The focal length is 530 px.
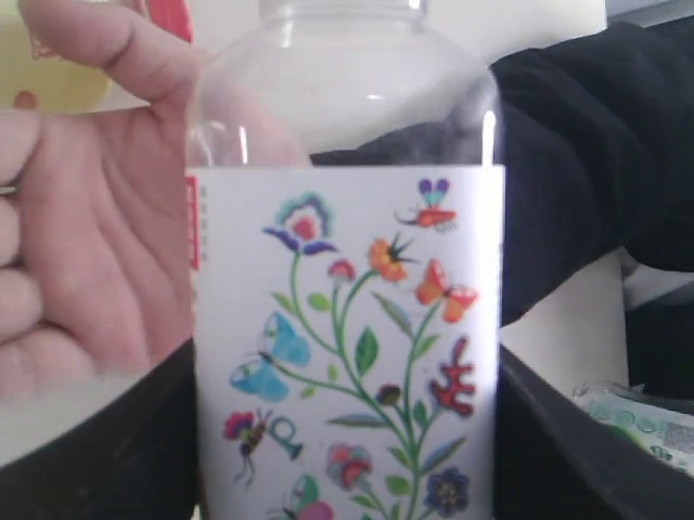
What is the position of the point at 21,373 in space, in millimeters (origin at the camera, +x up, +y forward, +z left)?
(-39, 154, 92)

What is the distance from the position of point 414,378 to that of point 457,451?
0.048 ft

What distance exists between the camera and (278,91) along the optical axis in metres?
0.09

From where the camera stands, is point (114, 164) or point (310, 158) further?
point (114, 164)

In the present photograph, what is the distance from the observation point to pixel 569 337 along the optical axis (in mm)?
498

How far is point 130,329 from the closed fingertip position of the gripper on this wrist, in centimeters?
9.1

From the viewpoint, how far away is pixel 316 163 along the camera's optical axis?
0.285ft

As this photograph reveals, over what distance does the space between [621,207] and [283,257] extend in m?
0.33

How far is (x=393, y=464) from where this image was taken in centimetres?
8.7

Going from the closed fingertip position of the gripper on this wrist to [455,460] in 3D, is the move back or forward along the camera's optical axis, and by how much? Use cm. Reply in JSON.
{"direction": "back", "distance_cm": 3.1}

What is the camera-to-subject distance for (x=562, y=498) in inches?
2.96

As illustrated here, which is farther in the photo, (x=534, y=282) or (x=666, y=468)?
(x=534, y=282)

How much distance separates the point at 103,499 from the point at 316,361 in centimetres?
3.4

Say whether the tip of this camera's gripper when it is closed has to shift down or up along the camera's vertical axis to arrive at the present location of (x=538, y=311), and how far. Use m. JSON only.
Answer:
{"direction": "down", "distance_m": 0.033}

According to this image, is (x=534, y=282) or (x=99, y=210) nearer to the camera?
(x=99, y=210)

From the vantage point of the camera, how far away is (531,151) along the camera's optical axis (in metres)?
0.32

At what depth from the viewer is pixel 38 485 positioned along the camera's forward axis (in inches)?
2.47

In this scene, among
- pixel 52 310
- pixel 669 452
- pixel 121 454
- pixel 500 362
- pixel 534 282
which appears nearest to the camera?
pixel 121 454

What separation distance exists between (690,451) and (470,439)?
15.21 inches

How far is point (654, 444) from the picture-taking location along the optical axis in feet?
1.32

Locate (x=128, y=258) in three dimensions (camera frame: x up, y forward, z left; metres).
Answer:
(-0.007, 0.178, 0.072)

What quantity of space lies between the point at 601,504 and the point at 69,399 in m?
0.23

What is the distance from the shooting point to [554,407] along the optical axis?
8.8cm

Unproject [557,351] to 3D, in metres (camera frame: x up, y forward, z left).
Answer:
(-0.104, 0.483, -0.191)

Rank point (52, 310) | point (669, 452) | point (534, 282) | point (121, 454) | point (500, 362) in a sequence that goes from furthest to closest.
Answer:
point (669, 452)
point (534, 282)
point (52, 310)
point (500, 362)
point (121, 454)

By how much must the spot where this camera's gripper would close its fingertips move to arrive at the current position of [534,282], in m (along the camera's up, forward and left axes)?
(0.004, 0.209, -0.114)

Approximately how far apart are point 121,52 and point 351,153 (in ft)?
0.37
